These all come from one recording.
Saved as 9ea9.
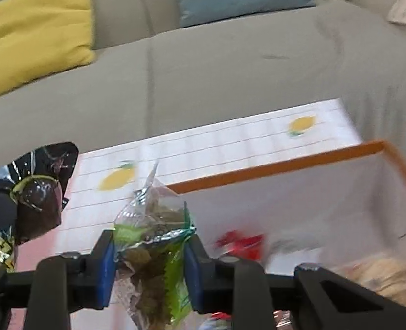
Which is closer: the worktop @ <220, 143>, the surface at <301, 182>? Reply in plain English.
For the worktop @ <220, 143> versus the surface at <301, 182>, closer to the camera is the surface at <301, 182>.
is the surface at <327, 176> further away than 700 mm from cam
no
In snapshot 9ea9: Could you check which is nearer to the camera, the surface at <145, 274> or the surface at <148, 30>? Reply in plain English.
In the comparison between the surface at <145, 274> and the surface at <148, 30>, the closer to the camera is the surface at <145, 274>.
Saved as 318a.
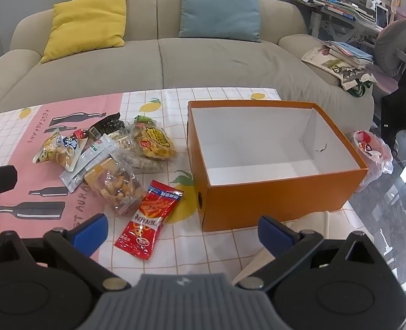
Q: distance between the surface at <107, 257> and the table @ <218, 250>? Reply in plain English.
The distance from the surface at <107, 257> to the table @ <218, 250> is 176 mm.
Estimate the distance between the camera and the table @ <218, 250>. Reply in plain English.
From the viewpoint of this photo, the table @ <218, 250> is 351 mm away.
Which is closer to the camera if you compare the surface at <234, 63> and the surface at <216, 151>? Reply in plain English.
Comparing how far the surface at <234, 63> and the surface at <216, 151> are from the camera, the nearer is the surface at <216, 151>.
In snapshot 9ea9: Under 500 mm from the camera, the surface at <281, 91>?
no
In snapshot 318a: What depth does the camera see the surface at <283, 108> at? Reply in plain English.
Judging by eye, the surface at <283, 108> is 484 mm from the camera.
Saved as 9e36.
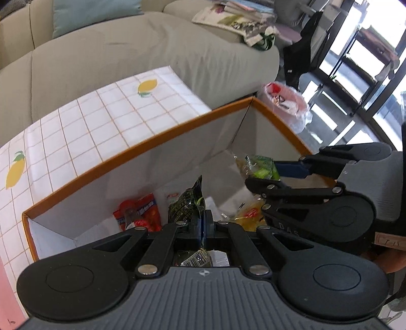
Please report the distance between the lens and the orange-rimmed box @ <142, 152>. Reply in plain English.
Relative to the camera, the orange-rimmed box @ <142, 152> sits at a depth of 173 mm.
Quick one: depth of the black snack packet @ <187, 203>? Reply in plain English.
From the viewpoint of this photo, the black snack packet @ <187, 203> is 146 mm away.
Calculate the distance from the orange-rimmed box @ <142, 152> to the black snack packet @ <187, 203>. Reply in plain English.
The orange-rimmed box @ <142, 152> and the black snack packet @ <187, 203> are 67 mm apart.
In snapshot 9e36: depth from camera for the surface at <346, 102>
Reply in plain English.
The surface at <346, 102> has a depth from the camera of 1400 mm.
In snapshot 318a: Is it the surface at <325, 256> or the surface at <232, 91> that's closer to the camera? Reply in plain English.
The nearer to the camera, of the surface at <325, 256> and the surface at <232, 91>, is the surface at <325, 256>.
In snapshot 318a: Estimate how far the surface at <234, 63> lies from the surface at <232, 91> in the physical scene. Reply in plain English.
The surface at <234, 63> lies at a distance from the surface at <232, 91> of about 220 mm.
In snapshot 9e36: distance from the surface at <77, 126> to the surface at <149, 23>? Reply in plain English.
The real-world distance between the surface at <77, 126> and the surface at <149, 23> is approximately 559 mm.
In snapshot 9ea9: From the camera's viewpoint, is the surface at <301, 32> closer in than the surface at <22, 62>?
yes
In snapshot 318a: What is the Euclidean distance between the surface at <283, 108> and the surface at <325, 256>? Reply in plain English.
The vector from the surface at <283, 108> to the surface at <325, 256> has a length of 454 mm.
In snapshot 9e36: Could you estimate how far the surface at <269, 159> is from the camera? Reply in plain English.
The surface at <269, 159> lies at roughly 196 mm from the camera.
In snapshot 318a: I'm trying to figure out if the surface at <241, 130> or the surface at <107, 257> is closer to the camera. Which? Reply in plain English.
Looking at the surface at <241, 130> and the surface at <107, 257>, the camera sits closer to the surface at <107, 257>.
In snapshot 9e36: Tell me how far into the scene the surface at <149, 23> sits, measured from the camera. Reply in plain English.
Seen from the camera, the surface at <149, 23> lies at a depth of 558 mm.
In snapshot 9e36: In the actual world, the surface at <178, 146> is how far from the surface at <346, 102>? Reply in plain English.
In the real scene, the surface at <178, 146> and the surface at <346, 102> are separated by 1986 mm, point to point.
